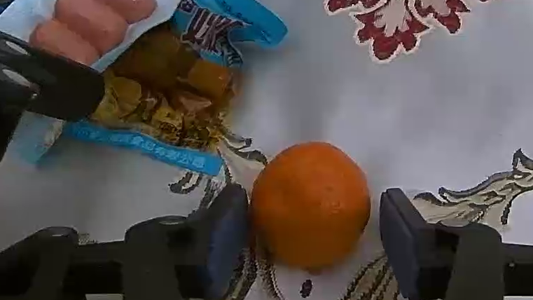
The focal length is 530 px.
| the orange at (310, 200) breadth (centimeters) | 4 |
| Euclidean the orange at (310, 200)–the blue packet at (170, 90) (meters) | 0.08 |
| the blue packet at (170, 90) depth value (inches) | 7 |
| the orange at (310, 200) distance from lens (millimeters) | 143 |
